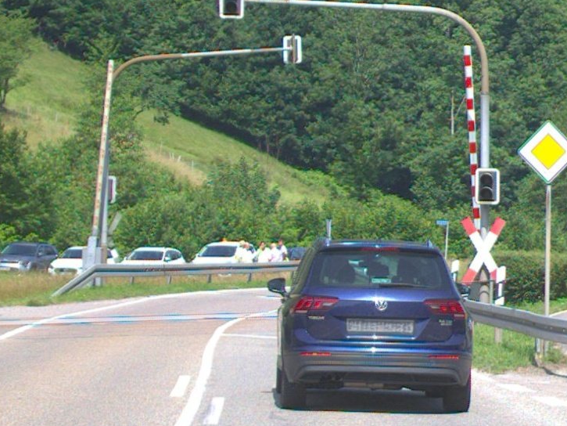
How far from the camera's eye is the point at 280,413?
24.6 meters

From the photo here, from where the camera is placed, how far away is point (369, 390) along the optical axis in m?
24.4

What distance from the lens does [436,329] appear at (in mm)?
24040

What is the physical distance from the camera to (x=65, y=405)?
24790 mm

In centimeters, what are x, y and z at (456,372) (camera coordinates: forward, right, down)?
(2416, 156, 143)

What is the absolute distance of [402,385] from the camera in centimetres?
2426

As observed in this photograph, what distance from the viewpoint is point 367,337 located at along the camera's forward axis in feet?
79.5

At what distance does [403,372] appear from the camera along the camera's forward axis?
24.1 m

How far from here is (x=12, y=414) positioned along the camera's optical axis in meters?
23.4

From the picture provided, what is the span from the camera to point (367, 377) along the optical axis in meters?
24.4

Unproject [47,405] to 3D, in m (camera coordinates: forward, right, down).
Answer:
(24.70, -2.16, 1.75)
